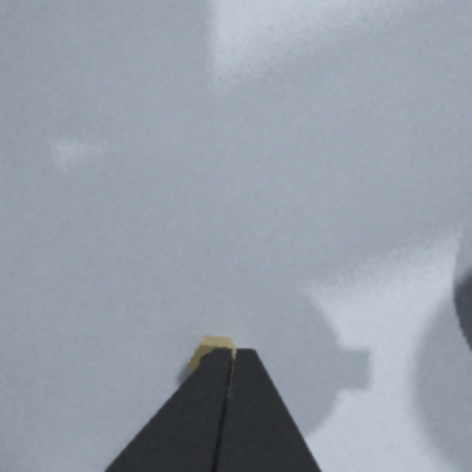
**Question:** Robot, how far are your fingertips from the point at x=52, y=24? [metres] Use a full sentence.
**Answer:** From the fingertips, the distance to the point at x=52, y=24 comes to 0.099 meters.

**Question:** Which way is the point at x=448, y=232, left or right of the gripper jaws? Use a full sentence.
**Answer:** In the photo, the point at x=448, y=232 is found to the right of the gripper.

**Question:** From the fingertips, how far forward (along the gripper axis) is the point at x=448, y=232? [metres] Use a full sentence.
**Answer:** Projected onto the approach axis, the distance from the fingertips to the point at x=448, y=232 comes to 0.007 meters.

